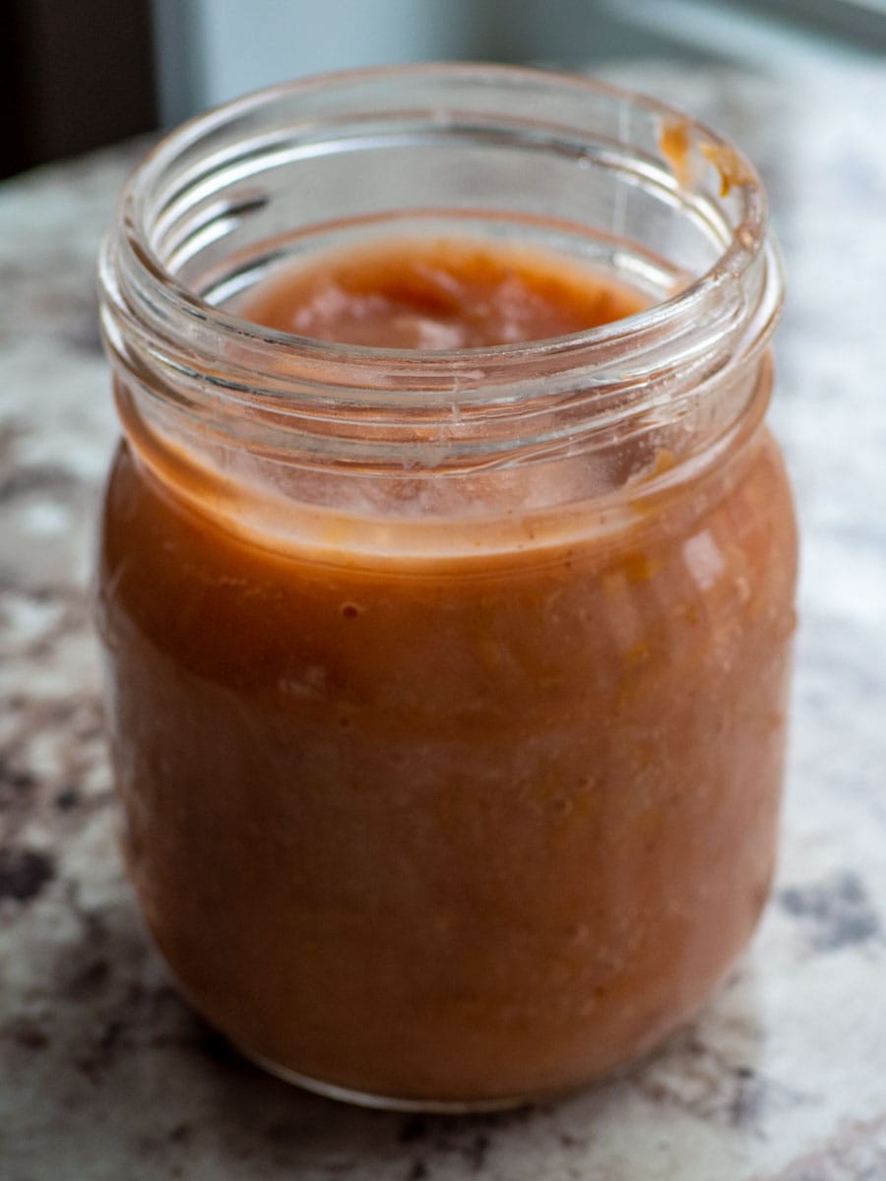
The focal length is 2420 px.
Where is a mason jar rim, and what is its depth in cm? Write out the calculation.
Position in the image: (463, 379)
Edge pixels: (104, 318), (780, 294)
Size in pixels = √((780 − 104)² + (318 − 294)²) = 676 px
True size ≈ 6.8 cm
Depth = focal length × true size / size in pixels = 2420 × 6.8 / 676 = 24.3 cm
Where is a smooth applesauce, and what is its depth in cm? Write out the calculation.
Position in the image: (449, 737)
Edge pixels: (443, 1097), (455, 241)
Size in pixels = √((455 − 443)² + (1097 − 241)²) = 856 px
True size ≈ 9.1 cm
Depth = focal length × true size / size in pixels = 2420 × 9.1 / 856 = 25.7 cm
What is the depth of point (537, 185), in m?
0.31
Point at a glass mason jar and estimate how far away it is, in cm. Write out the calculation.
Position in the image: (445, 590)
Edge pixels: (438, 65), (453, 1106)
Size in pixels = √((453 − 438)² + (1106 − 65)²) = 1041 px
True size ≈ 11.0 cm
Depth = focal length × true size / size in pixels = 2420 × 11.0 / 1041 = 25.6 cm
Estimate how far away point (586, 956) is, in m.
0.27
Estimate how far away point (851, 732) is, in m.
0.34
